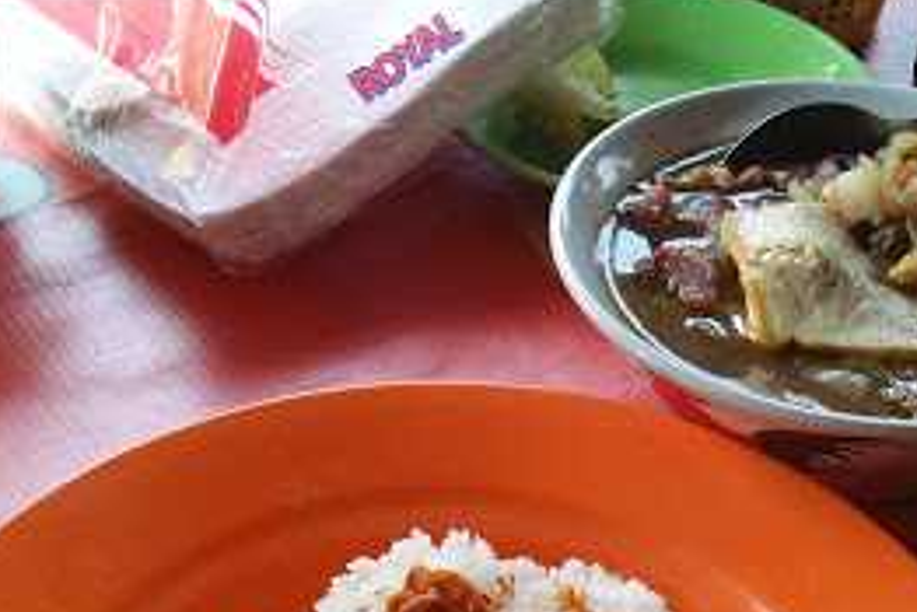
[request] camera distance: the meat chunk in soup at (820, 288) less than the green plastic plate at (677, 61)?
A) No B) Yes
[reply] B
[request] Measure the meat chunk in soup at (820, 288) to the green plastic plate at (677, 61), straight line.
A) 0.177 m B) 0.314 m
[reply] A
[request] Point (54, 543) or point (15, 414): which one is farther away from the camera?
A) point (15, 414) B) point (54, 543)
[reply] A
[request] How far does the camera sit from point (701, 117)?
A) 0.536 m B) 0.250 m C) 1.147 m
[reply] A
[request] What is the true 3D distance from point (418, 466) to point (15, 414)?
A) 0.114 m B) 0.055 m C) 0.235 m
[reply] A
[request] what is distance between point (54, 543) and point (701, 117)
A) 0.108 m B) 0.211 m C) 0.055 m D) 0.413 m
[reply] B
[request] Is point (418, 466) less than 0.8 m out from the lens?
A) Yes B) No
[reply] A
